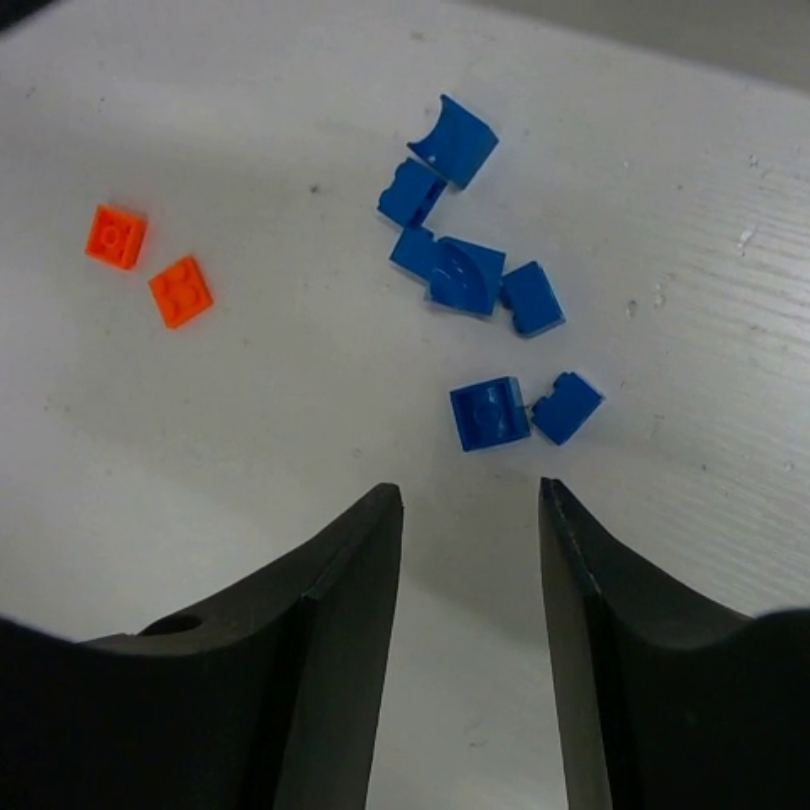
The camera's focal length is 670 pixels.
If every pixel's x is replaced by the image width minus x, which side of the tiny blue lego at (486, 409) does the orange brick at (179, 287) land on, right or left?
right

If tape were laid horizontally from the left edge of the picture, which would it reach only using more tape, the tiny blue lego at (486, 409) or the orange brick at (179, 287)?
the tiny blue lego

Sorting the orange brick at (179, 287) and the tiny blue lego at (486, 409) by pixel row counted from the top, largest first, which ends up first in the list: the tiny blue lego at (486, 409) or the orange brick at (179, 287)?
the tiny blue lego

